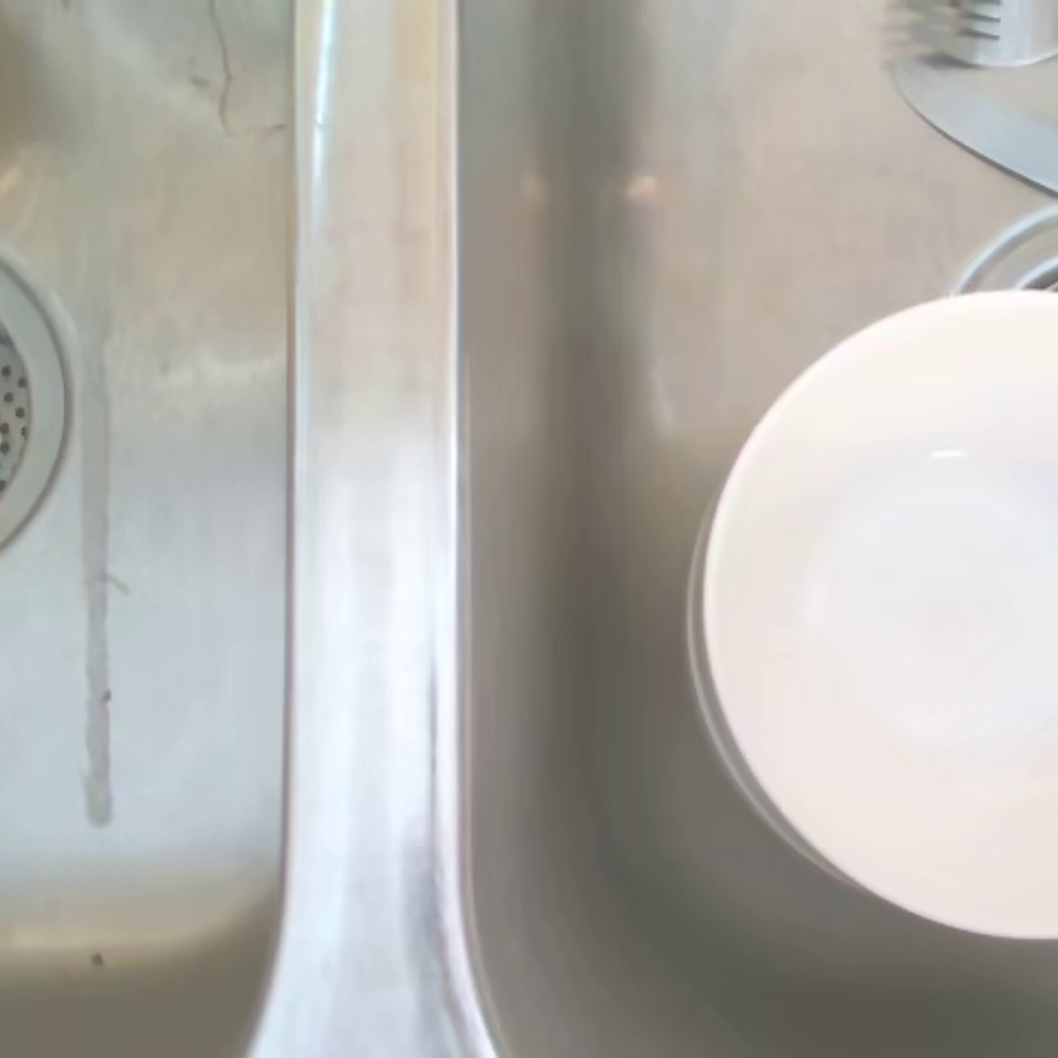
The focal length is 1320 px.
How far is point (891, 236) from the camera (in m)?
0.43
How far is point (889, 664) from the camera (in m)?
0.34
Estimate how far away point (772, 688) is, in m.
0.32
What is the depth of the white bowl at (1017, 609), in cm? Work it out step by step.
Physical size ≈ 15.1 cm
Edge pixels: (1022, 292), (1022, 937)
Apparent size = 937 - 292 = 645 px
Depth = focal length × physical size / apparent size = 1320 × 15.1 / 645 = 30.9 cm
